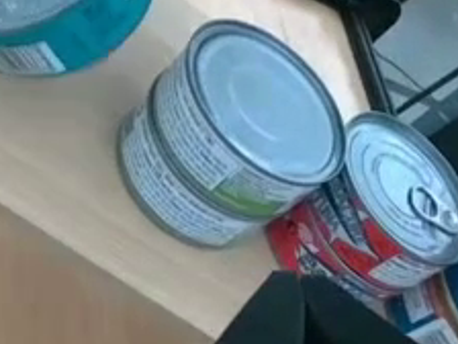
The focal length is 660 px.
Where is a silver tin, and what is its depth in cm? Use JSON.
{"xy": [250, 125], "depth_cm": 26.6}
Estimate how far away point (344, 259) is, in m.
0.30
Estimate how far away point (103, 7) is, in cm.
24.2
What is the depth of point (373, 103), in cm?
78.2
